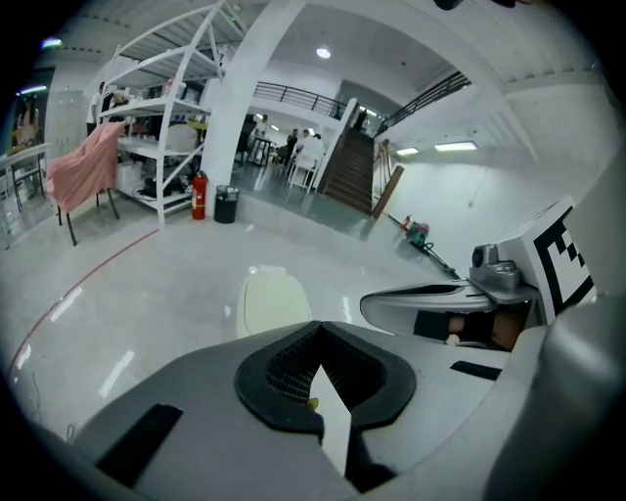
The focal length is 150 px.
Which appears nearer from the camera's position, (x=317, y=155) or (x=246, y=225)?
(x=246, y=225)

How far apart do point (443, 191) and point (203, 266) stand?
14.242 feet

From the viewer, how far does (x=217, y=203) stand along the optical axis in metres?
1.222

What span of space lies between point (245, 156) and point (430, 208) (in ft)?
15.573

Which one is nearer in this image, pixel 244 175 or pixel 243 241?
pixel 243 241

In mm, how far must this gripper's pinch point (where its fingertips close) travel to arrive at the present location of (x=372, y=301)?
43

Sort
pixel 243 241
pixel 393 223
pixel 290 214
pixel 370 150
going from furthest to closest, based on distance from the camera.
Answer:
pixel 370 150 → pixel 393 223 → pixel 290 214 → pixel 243 241

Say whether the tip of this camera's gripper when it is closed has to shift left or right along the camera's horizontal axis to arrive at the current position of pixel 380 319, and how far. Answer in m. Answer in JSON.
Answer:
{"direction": "right", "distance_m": 0.045}

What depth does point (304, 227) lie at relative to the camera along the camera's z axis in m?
1.480

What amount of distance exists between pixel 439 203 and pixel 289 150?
509.6 centimetres

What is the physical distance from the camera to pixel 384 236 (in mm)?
2123

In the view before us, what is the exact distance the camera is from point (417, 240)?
248.9cm

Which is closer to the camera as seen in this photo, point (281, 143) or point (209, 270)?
point (209, 270)

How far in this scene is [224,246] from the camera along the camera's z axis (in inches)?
42.03

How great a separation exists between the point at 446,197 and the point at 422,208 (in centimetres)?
75.8

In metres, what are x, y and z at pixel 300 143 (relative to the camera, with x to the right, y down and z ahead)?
(-0.262, -1.892, 2.304)

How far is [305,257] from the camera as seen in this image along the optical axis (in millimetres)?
1366

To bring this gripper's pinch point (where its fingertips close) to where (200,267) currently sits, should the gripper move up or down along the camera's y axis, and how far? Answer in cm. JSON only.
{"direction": "down", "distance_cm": 6.5}

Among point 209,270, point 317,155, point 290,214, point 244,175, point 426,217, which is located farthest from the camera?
point 426,217

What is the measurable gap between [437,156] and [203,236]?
17.285 ft

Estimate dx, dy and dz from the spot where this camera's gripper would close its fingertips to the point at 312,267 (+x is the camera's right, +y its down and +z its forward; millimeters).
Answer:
(-34, 107, 1173)

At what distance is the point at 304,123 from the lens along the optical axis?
17.457 ft

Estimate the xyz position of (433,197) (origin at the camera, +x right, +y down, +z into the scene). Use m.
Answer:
(2.879, -1.273, 2.936)

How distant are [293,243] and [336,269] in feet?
1.661

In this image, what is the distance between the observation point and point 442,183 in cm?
270.5

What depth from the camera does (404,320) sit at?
0.093 m

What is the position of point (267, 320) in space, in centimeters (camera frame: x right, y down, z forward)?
(-12.6, 18.7, 35.7)
